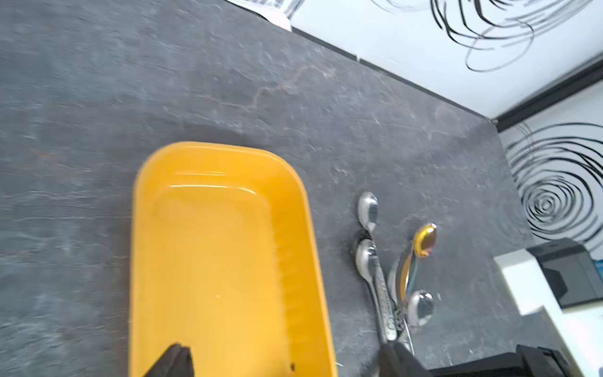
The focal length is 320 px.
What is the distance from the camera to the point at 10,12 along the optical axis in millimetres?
303

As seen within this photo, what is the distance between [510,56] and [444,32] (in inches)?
6.83

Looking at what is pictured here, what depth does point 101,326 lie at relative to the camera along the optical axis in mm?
262

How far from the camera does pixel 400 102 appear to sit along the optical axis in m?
0.62

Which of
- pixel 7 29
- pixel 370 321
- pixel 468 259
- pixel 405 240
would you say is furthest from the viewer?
pixel 468 259

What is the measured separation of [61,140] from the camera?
0.29 meters

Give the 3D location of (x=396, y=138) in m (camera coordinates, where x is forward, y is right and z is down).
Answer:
(0.574, 0.167, -0.084)

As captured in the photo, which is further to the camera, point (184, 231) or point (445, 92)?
point (445, 92)

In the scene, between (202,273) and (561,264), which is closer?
(561,264)

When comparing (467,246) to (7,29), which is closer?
(7,29)

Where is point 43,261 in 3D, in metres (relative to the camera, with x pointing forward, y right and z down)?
(0.255, -0.214, 0.057)

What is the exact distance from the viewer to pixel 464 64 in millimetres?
678

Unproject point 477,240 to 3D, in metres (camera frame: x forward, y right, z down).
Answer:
(0.595, 0.314, 0.086)

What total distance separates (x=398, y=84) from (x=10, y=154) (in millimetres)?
604

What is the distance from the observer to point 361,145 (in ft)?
1.70

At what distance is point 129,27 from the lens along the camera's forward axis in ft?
1.21

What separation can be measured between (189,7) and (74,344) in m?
0.39

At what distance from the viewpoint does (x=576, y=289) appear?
19.6 centimetres

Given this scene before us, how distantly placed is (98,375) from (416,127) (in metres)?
0.58

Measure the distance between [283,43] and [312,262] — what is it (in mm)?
341

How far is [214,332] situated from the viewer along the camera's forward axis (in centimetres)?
30.3

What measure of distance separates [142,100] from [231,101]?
4.26 inches

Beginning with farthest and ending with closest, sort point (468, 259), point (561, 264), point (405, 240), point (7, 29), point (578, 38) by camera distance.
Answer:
1. point (578, 38)
2. point (468, 259)
3. point (405, 240)
4. point (7, 29)
5. point (561, 264)
